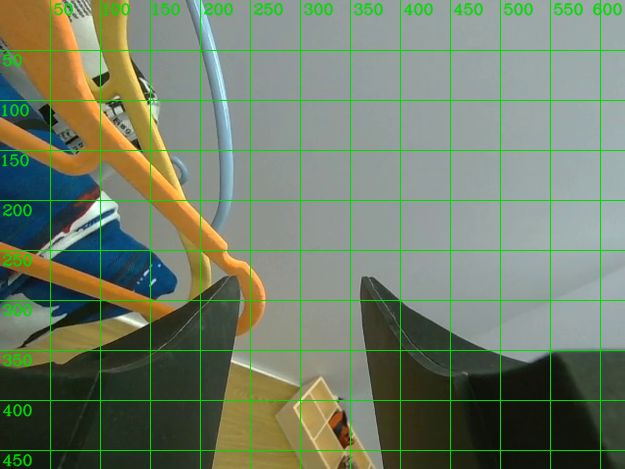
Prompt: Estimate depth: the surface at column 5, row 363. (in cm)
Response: Approximately 47.5 cm.

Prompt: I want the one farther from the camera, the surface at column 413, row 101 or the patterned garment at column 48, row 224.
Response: The surface at column 413, row 101.

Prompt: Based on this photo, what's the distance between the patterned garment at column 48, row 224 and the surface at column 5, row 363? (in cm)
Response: Approximately 40.0 cm.

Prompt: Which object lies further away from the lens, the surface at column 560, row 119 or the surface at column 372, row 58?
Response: The surface at column 560, row 119.

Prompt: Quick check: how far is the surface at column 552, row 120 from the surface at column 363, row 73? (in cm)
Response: Approximately 29.2 cm.

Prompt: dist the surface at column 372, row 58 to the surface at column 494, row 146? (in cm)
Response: Approximately 23.5 cm.

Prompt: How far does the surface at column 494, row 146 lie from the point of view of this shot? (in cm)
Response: Approximately 54.0 cm.

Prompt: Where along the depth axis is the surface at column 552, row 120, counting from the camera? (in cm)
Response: Approximately 52.7 cm.

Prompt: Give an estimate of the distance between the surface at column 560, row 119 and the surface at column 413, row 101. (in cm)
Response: Approximately 22.9 cm.

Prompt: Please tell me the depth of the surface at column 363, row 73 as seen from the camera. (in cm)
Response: Approximately 43.6 cm.

